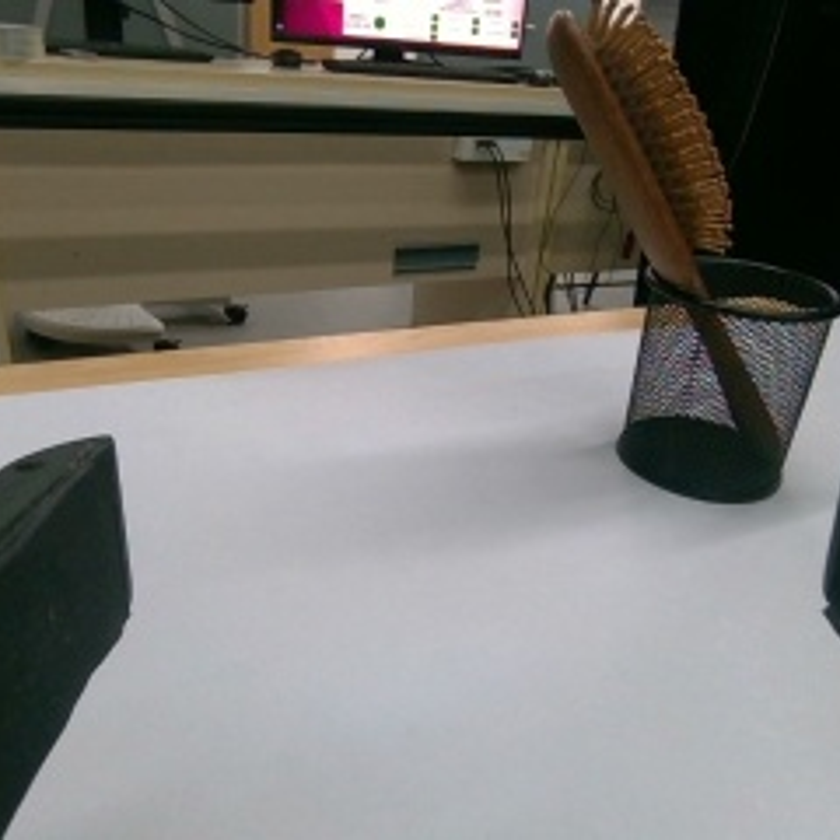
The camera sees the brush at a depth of 30.1 centimetres.
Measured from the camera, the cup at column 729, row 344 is 33.2 centimetres away.
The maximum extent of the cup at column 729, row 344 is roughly 12.3 centimetres.
